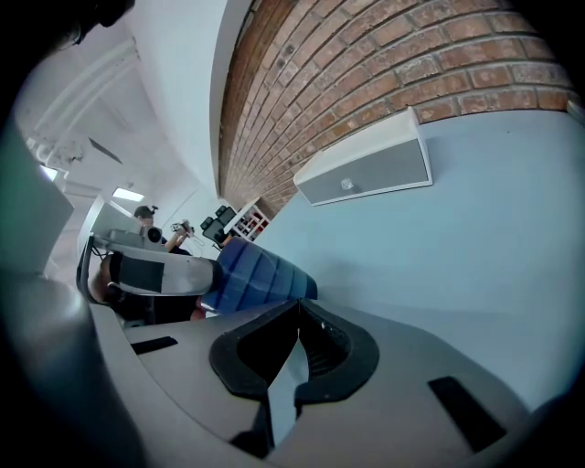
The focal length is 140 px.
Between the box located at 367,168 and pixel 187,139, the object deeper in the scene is pixel 187,139.
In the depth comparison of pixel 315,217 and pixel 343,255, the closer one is pixel 343,255.
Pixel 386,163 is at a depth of 5.9 in.
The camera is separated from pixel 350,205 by 9.0 in.
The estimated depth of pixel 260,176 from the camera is 47.2 in.
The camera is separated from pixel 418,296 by 3.2 in.
